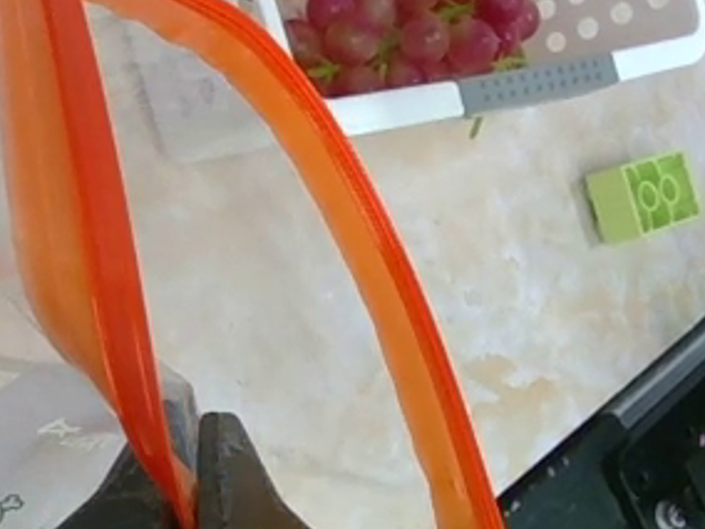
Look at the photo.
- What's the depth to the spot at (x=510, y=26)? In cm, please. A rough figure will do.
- 42 cm
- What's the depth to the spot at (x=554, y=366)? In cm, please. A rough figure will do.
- 47 cm
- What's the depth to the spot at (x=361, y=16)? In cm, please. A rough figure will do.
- 39 cm
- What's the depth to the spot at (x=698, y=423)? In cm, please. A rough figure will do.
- 50 cm
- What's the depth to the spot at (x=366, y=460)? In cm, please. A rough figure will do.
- 40 cm
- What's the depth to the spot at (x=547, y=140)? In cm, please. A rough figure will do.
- 49 cm
